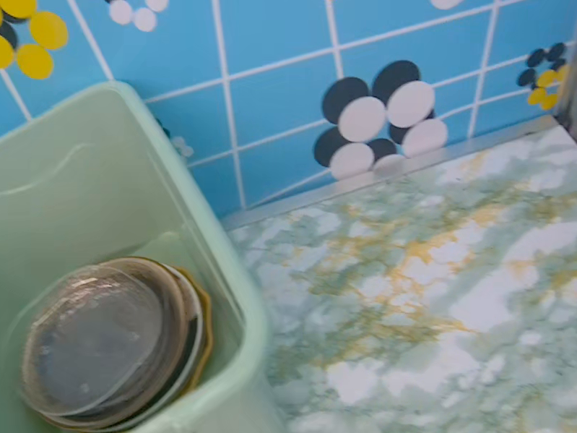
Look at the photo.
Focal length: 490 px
[INFO] the surface at [399, 32] observed depth (cm): 53
[INFO] the surface at [204, 191] z distance from camera (cm): 61
[INFO] the surface at [62, 348] / the surface at [537, 220] distance (cm): 51
[INFO] camera range to the surface at [537, 220] (cm): 52
[INFO] lens-to-surface at [46, 74] distance (cm): 48
[INFO] distance between the surface at [46, 74] and the surface at [399, 32] (cm): 36
[INFO] farther from camera (the surface at [62, 348] vs the surface at [281, 258]): surface at [281, 258]
[INFO] estimated depth of the surface at [415, 177] (cm): 59
